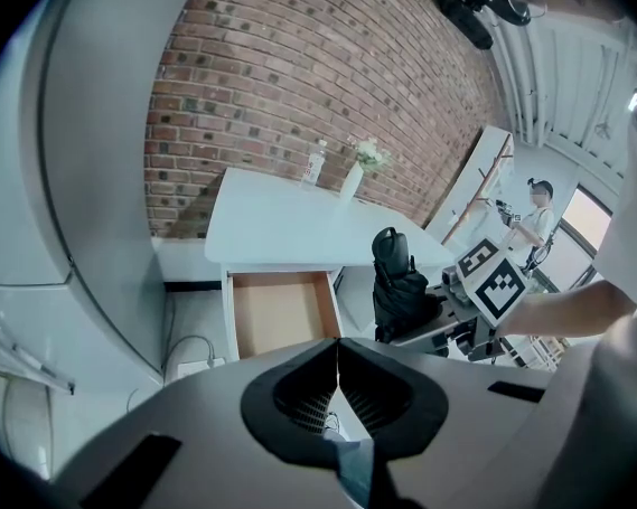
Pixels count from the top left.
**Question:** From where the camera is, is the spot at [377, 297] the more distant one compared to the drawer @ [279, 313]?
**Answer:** no

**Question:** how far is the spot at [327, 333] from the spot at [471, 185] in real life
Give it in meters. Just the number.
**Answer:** 1.723

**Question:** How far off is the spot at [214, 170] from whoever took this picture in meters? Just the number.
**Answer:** 0.632

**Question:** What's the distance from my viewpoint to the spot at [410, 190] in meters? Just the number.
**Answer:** 1.182

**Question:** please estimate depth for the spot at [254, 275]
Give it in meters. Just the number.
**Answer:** 0.461

